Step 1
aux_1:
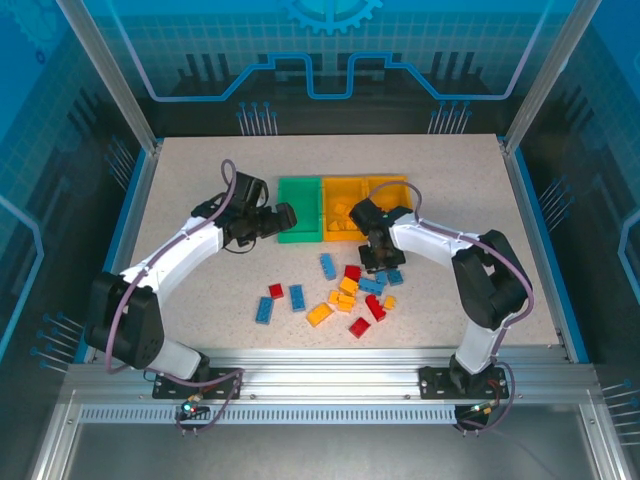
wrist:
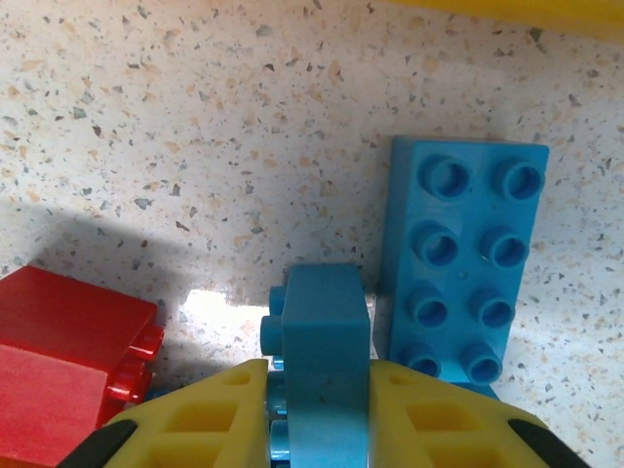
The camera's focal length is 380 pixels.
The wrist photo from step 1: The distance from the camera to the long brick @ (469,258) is 9cm.
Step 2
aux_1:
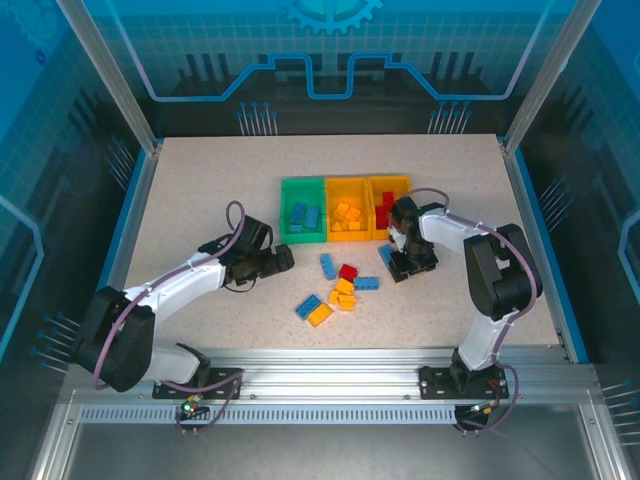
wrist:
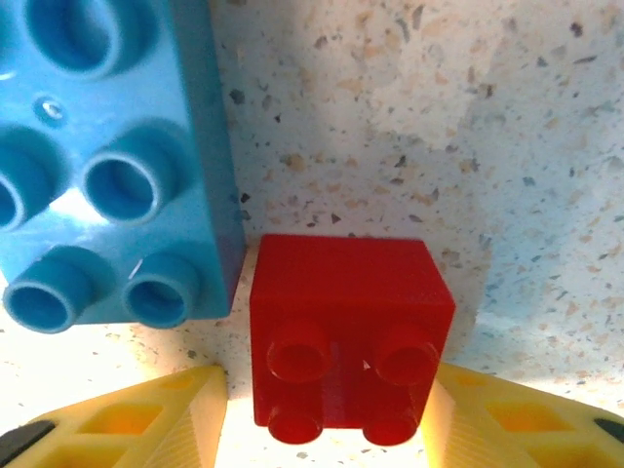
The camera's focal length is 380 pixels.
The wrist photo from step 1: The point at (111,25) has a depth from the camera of 9cm.
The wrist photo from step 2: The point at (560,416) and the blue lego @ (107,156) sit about 8cm from each other.
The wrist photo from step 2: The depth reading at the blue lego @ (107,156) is 4cm.
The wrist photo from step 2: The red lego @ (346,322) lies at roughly 6cm from the camera.
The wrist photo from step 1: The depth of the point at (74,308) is 10cm.
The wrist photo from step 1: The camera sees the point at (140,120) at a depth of 10cm.
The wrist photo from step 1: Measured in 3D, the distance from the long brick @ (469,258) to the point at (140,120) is 9cm.
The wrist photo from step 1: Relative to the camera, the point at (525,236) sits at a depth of 9cm.
